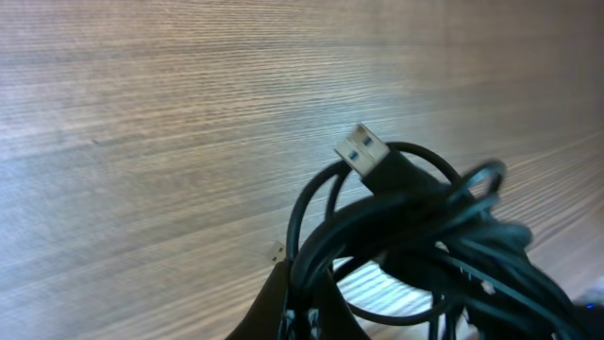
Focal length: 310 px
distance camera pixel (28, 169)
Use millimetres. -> 185 millimetres, roughly.
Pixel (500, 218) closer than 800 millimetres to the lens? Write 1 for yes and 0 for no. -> 1
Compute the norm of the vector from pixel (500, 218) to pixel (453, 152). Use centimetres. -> Just about 13.8 centimetres.
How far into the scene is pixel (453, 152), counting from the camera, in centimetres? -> Close to 36.2 centimetres.
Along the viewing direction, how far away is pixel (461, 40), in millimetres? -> It's about 358 millimetres away.
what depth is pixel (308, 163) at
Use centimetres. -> Approximately 27.4 centimetres.
